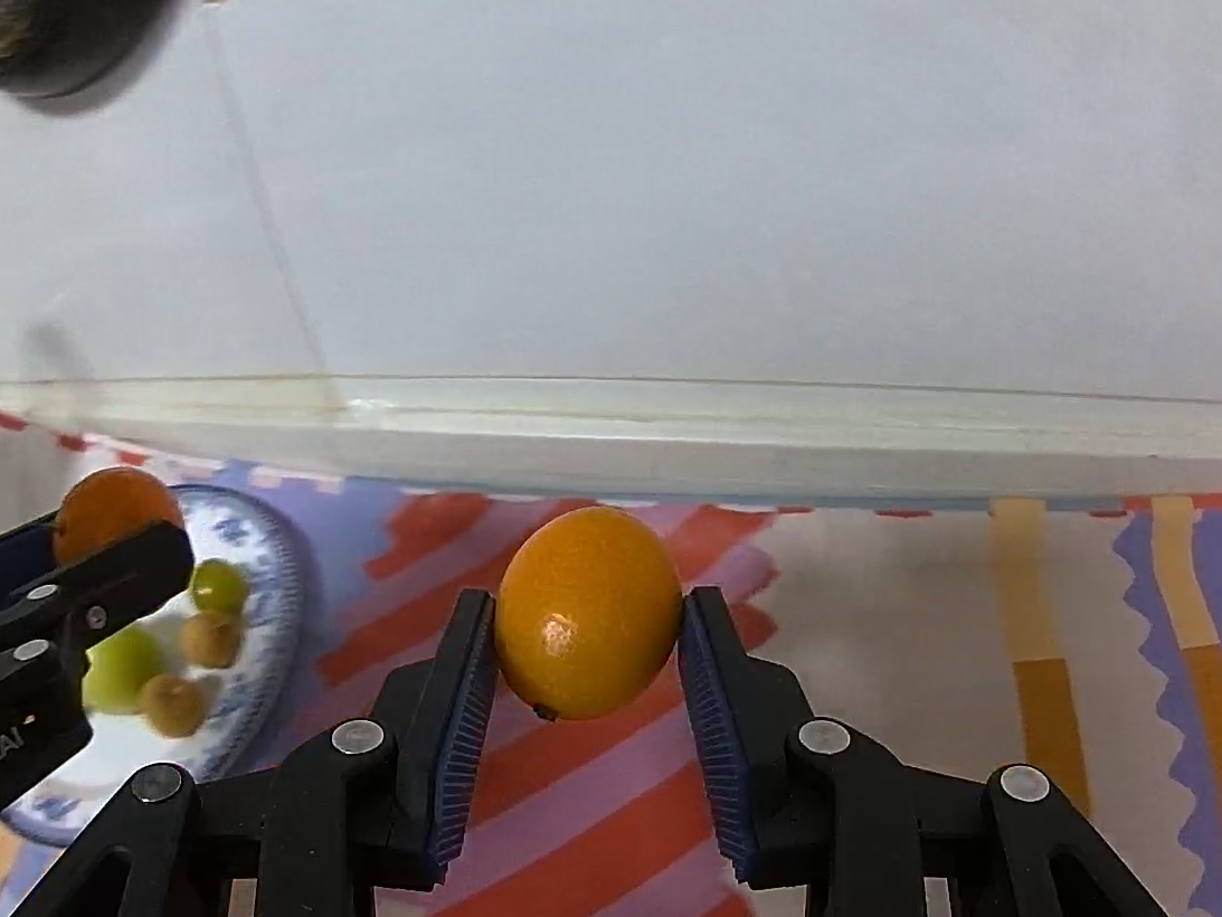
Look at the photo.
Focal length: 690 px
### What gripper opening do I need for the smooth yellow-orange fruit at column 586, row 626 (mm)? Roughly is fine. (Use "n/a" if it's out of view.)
About 36 mm.

